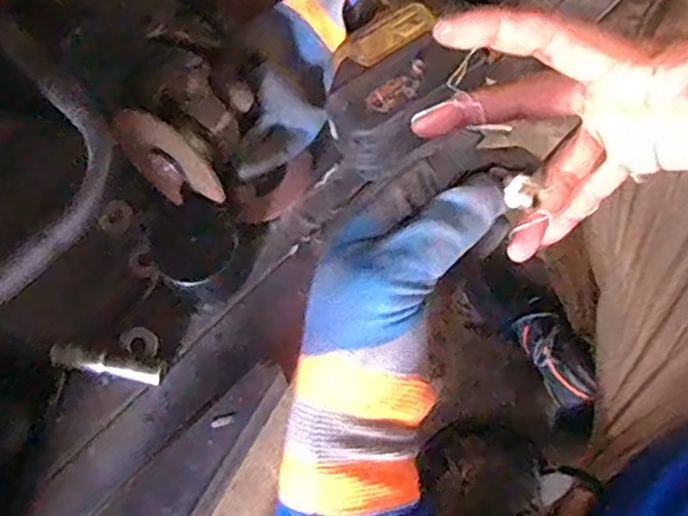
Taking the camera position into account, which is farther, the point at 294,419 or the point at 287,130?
the point at 287,130

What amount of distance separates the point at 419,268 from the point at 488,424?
1.821 feet

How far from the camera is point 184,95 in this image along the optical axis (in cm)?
46.0

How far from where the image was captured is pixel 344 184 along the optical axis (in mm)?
520

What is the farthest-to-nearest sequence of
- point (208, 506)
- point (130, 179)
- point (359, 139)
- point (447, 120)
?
point (208, 506), point (130, 179), point (359, 139), point (447, 120)

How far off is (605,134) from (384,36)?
194 millimetres

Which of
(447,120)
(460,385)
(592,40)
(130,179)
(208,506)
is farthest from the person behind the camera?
(460,385)

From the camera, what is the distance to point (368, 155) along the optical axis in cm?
46.4

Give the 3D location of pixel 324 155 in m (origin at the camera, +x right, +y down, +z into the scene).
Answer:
(-0.015, -0.082, 0.521)

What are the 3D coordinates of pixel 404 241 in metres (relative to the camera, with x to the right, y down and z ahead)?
(0.026, -0.007, 0.283)

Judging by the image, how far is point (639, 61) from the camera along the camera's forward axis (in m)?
0.287

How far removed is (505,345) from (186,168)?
52.3 centimetres

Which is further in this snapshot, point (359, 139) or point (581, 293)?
point (581, 293)

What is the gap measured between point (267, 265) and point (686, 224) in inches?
11.61

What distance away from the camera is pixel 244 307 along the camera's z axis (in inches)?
18.85

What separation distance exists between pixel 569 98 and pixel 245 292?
26.4cm

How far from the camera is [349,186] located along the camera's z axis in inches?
20.47

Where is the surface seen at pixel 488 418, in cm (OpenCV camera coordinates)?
(17.4, 19.4, 78.6)

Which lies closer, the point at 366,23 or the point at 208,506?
the point at 366,23

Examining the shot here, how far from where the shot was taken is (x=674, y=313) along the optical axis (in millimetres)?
454

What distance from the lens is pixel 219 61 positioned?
1.830 ft

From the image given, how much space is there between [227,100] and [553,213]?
0.808ft

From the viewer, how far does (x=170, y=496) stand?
64.3 centimetres
